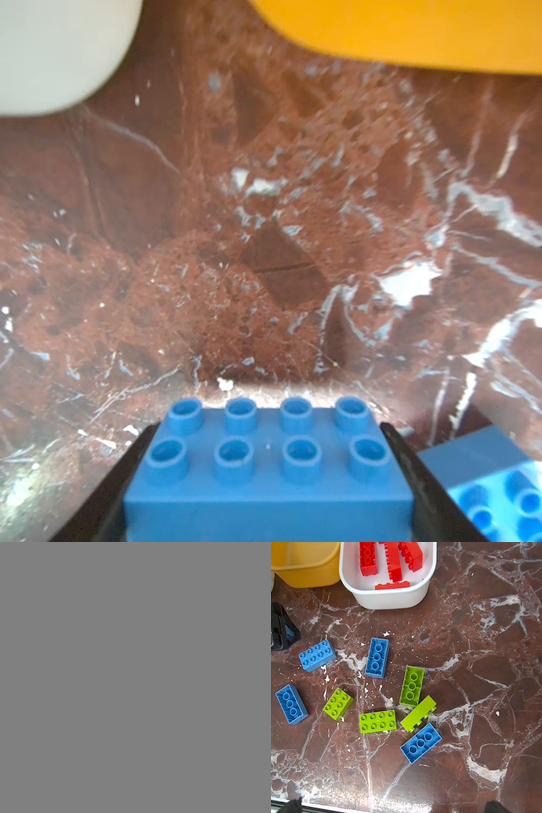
what move, relative to the hand itself, reaches the loose legos at pixel (x=377, y=657)
Answer in centimetres.
Answer:
About 2.0cm left, 0.4cm up and 28.1cm forward.
